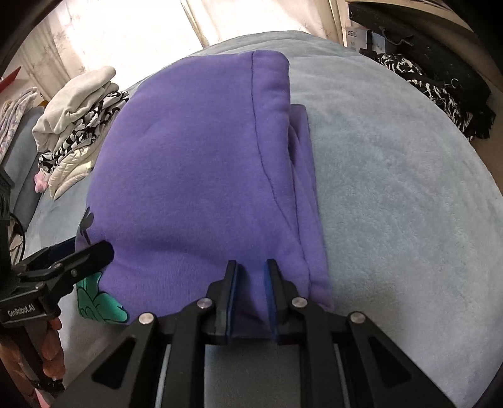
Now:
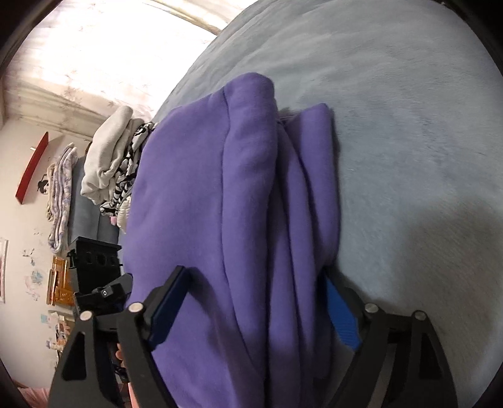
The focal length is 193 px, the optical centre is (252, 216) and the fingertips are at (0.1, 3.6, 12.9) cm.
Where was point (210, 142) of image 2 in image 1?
[236, 86]
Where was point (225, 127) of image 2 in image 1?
[254, 79]
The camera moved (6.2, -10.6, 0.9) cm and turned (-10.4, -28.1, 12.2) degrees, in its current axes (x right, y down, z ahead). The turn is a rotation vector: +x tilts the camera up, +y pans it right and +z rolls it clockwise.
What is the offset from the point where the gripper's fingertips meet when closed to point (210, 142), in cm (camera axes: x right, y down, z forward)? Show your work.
Match in image 1: (236, 86)
Lens distortion: too large to triangulate
Depth by eye ≈ 13.0 cm
Right of the camera ≈ -3.0 cm
Down from the camera ≈ -5.4 cm
Offset = (right, down, depth) - fingertips = (-3.0, -5.4, 13.0) - (0.1, 3.6, 12.9) = (-3.1, -9.0, 0.1) cm
If I closed now, would that point be between the fingertips? no
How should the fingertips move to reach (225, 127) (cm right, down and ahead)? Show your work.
Match in image 1: (254, 79)
Lens distortion: too large to triangulate
Depth by eye ≈ 12.5 cm
Right of the camera ≈ -1.9 cm
Down from the camera ≈ -6.2 cm
Offset = (right, down, depth) - fingertips = (-1.9, -6.2, 12.5) - (0.1, 3.6, 12.9) = (-2.0, -9.8, -0.4) cm
If I closed now, would that point be between the fingertips? no
